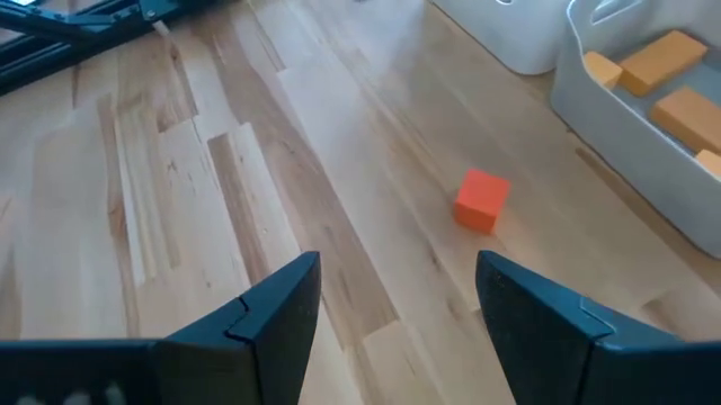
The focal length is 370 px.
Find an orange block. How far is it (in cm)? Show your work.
Pixel: (484, 187)
Edges: (469, 227), (490, 175)
Apparent size = sqrt((490 - 469)^2 + (227 - 175)^2) = 56 px
Physical size ≈ 4.0 cm
Distance from the camera = focal length * physical size / apparent size = 370 * 4.0 / 56 = 26.4 cm
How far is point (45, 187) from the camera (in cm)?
35.4
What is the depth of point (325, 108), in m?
0.34
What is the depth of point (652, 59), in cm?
28.7
